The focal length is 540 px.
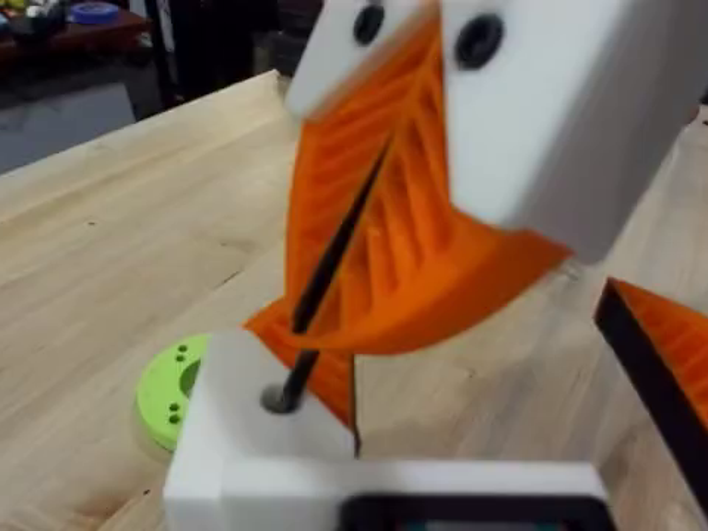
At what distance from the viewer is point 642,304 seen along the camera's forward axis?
0.12 metres

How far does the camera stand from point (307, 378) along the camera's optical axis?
126 mm

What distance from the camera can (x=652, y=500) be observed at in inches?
12.19

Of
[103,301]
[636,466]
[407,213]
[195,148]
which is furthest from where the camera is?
[195,148]

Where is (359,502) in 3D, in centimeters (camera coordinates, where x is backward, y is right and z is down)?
(-8.7, 0.1, 3.8)

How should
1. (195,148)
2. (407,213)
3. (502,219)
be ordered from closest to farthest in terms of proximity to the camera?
(502,219), (407,213), (195,148)

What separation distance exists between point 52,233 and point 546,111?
50.9cm

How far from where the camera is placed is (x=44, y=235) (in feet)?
1.61

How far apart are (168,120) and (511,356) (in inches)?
21.33

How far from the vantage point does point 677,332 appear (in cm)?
11.5

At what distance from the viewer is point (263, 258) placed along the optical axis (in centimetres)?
47.6

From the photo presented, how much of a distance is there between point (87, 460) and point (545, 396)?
293mm

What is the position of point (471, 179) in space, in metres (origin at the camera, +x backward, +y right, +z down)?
(-0.099, 0.021, -0.016)

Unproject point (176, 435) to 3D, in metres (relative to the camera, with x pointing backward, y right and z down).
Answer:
(-0.307, -0.102, 0.098)

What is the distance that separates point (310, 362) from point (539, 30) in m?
0.08

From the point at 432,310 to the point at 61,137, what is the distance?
64.17 inches

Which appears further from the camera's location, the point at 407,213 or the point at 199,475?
the point at 407,213

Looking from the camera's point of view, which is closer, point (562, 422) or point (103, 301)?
point (562, 422)

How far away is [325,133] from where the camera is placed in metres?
0.16

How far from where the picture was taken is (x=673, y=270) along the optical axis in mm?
487

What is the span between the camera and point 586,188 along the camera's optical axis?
0.10 metres

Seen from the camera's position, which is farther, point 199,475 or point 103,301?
point 103,301

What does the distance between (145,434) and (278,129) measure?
0.47 m
